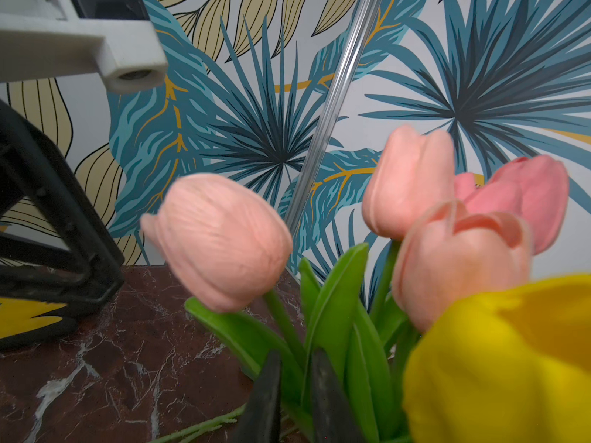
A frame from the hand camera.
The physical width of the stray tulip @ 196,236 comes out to 48 millimetres.
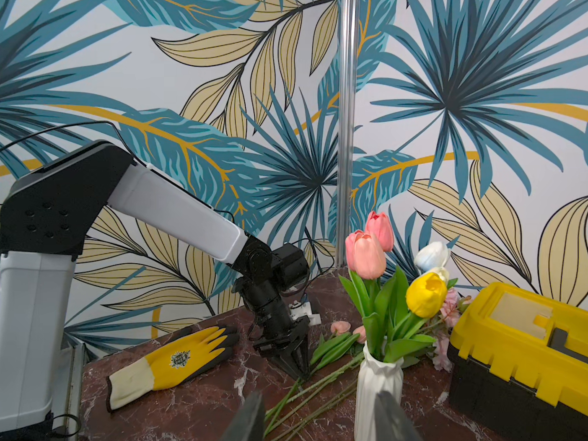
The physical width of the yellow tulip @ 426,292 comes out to 39 millimetres.
